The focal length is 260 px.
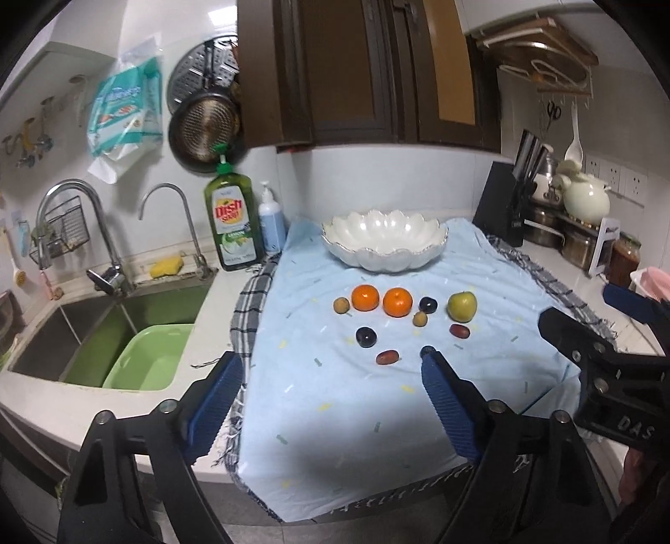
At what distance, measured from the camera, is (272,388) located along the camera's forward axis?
0.933 ft

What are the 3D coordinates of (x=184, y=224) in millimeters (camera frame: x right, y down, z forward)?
(-410, -168, 618)

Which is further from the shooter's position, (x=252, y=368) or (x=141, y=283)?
(x=141, y=283)

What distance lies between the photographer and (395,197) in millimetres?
682

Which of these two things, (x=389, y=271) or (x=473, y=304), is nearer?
(x=473, y=304)

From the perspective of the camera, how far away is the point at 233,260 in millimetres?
573

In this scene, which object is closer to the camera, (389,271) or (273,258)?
(389,271)

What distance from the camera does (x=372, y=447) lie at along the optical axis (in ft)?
0.696

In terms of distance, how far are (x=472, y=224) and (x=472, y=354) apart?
1.872 feet

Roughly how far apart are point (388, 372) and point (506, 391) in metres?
0.152

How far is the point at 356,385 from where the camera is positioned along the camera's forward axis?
28.0 centimetres

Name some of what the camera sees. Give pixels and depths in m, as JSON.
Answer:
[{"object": "scalloped white ceramic bowl", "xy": [384, 245], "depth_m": 0.620}]

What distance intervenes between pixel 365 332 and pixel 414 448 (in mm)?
169

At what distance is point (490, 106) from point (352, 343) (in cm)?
91.5

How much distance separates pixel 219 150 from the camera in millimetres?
472

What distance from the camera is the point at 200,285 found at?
574 millimetres

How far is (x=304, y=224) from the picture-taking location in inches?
25.83

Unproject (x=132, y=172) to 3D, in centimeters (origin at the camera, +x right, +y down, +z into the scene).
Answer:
(-55.2, -31.2, 50.4)
